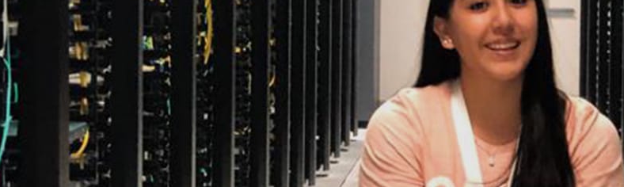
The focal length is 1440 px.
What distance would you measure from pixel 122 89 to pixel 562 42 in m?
9.91

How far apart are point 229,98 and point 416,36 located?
8.25m

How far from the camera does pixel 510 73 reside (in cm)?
239

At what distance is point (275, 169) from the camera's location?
634 cm

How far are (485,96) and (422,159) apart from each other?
156 mm

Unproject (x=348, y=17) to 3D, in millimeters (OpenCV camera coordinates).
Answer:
(257, -539, 10282)

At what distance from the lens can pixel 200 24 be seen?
199 inches

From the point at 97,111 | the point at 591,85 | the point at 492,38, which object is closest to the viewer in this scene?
the point at 492,38

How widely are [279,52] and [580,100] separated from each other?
409 cm

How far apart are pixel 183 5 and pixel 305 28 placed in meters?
3.07

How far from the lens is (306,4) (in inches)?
295

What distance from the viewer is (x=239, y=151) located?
6.05 m

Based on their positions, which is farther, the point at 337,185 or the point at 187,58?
the point at 337,185

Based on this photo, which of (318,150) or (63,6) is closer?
(63,6)

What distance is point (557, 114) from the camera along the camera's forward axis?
2432mm

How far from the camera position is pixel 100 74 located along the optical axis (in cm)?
373

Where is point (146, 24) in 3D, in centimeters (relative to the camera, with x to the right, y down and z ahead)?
(-50, -21, 439)

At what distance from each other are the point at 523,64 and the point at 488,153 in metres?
0.16

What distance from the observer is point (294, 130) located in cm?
723

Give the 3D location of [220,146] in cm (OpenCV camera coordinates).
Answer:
(-32, 19, 505)

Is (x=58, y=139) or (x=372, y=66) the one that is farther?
(x=372, y=66)

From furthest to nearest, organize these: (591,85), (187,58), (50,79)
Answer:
(591,85), (187,58), (50,79)

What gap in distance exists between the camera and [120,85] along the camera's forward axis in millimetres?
3651
